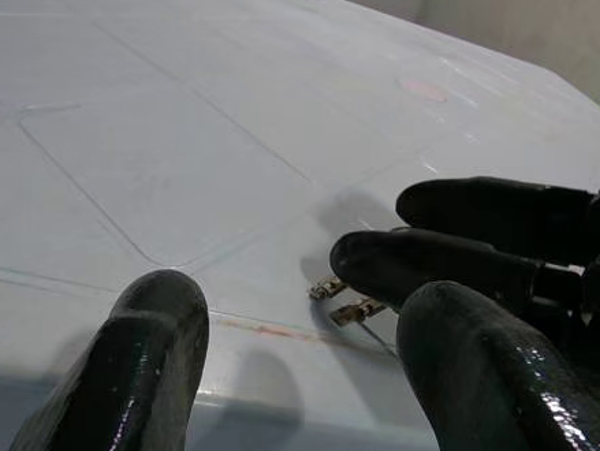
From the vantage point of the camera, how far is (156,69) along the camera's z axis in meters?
0.325

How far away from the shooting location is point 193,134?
0.265m

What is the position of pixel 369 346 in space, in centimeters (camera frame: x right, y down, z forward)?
(2.2, 3.8, 17.4)

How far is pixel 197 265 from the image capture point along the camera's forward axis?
179 millimetres

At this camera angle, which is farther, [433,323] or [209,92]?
[209,92]

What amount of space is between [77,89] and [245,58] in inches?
6.64

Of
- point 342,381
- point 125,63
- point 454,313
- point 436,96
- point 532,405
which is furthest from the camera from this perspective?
point 436,96

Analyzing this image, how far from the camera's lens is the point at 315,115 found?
1.147 ft

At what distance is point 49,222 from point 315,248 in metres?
0.095

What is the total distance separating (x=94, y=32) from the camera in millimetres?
347

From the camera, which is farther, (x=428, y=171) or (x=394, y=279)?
(x=428, y=171)

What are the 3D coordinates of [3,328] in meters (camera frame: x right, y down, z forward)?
(-0.071, 0.025, 0.130)

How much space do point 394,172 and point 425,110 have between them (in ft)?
0.531

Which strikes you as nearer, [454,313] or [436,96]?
[454,313]

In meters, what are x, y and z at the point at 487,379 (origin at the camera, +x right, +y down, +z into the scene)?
(0.024, 0.020, 0.073)

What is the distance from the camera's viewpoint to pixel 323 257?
0.688 ft

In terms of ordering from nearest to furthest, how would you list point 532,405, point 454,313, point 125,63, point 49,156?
point 532,405, point 454,313, point 49,156, point 125,63

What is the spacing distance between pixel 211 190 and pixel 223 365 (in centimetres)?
9.5

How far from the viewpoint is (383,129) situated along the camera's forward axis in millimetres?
372

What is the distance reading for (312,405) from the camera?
14.5 centimetres

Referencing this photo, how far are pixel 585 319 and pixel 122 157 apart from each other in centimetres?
17.1

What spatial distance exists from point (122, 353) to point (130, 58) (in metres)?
0.293

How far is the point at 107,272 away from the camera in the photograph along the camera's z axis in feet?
0.528
